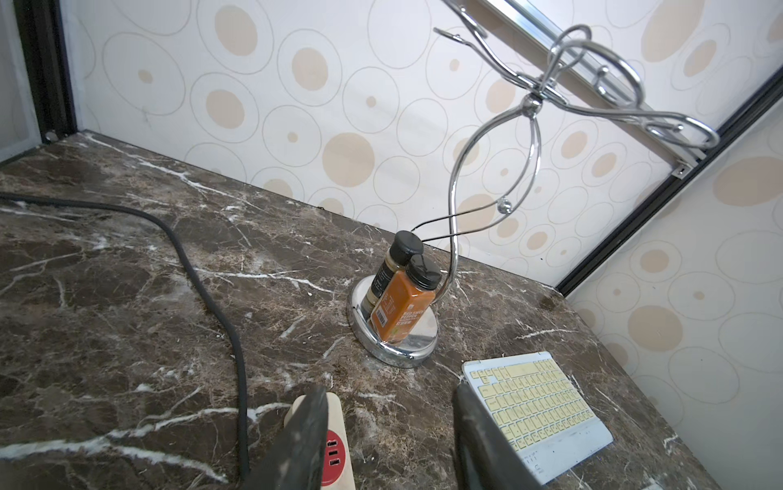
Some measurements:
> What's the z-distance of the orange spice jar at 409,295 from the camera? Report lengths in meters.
0.308 meters
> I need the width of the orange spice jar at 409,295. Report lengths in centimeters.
5.2 centimeters
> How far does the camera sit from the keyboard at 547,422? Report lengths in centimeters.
40.0 centimeters
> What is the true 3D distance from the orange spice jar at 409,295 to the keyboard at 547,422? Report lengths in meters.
0.298 meters
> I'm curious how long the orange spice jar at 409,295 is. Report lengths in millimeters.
112 millimeters
